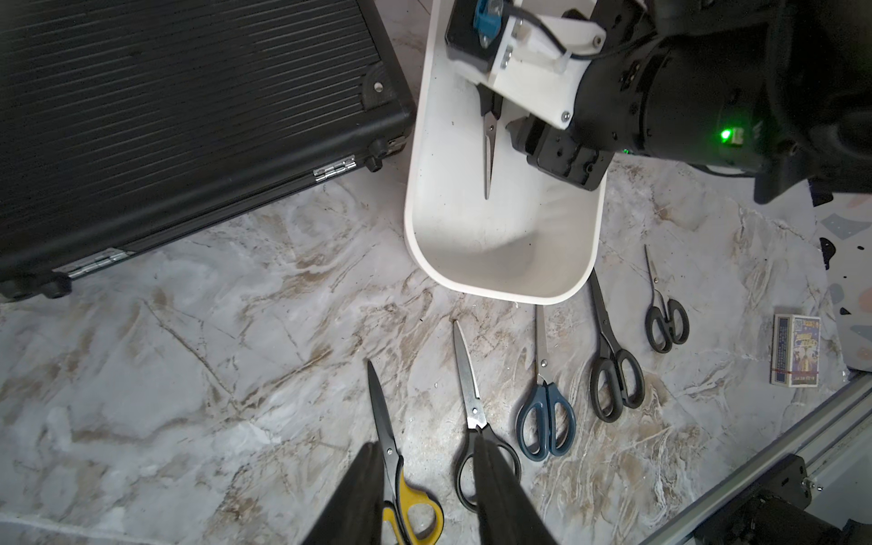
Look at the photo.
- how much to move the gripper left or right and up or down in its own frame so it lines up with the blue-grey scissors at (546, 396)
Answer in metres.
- Go 0.115 m right and 0.146 m down.
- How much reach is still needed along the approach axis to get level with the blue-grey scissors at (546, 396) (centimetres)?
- The blue-grey scissors at (546, 396): 16.0 cm.
